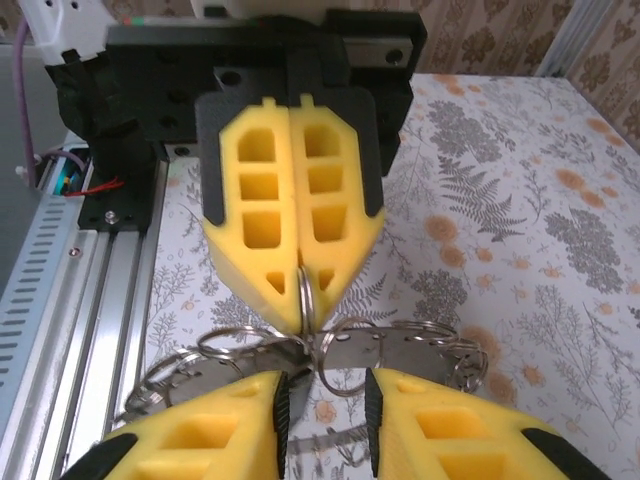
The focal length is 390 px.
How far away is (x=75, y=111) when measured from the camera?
35.5 centimetres

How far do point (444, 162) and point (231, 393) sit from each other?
52.1 cm

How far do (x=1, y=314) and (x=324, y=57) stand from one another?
38.6 cm

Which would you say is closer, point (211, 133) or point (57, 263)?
point (211, 133)

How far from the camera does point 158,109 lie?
133mm

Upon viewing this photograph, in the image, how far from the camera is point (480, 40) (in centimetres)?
74.7

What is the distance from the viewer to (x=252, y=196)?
11.3cm

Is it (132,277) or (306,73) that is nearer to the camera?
(306,73)

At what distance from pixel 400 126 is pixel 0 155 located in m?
0.519

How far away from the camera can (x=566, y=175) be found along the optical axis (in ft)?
1.823

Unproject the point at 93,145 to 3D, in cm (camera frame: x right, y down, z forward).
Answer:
(-24.0, -9.8, 40.4)

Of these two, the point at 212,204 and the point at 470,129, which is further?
the point at 470,129

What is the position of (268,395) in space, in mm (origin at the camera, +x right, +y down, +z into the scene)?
(-11, 31, 78)

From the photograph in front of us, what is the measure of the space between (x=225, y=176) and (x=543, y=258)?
1.476 ft

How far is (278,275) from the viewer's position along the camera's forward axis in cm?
10.6

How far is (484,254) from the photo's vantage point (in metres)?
0.448

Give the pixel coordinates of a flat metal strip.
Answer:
(400, 348)

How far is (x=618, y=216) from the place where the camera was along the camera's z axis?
514mm
